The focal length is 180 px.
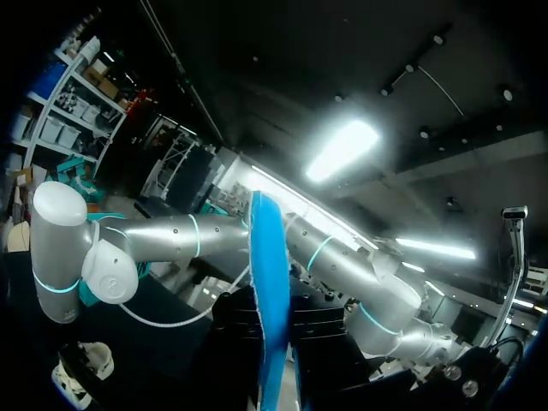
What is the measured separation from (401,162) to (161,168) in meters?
4.328

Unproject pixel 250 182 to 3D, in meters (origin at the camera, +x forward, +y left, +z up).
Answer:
(4.261, 0.660, 0.655)

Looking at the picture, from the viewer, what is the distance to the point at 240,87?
92.10 inches

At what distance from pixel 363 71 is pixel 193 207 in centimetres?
235.7

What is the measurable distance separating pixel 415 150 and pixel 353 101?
2.993 feet

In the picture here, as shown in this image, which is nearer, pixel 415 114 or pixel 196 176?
pixel 415 114

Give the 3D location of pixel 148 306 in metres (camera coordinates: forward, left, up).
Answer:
(0.476, 0.485, -0.362)

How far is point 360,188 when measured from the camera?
291.2cm

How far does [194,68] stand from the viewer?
7.052 feet

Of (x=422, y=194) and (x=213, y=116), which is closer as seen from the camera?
(x=422, y=194)

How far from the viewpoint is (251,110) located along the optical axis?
2.743 m

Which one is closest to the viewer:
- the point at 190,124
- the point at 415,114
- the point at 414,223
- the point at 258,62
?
the point at 415,114

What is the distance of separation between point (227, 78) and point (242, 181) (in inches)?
96.94

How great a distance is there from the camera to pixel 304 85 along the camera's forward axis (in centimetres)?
179.3

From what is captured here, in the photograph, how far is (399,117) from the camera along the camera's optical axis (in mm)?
1380

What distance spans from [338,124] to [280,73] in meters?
1.008

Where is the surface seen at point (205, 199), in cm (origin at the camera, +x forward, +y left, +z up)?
(221.4, 94.6, 13.4)

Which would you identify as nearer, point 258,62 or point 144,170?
point 258,62

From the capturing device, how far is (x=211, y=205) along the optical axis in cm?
227.0

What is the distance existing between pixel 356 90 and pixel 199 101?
303.8 cm

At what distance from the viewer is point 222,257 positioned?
61.27 inches

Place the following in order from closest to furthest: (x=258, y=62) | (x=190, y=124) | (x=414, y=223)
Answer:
(x=258, y=62)
(x=414, y=223)
(x=190, y=124)

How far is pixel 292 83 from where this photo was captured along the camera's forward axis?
1.855 metres
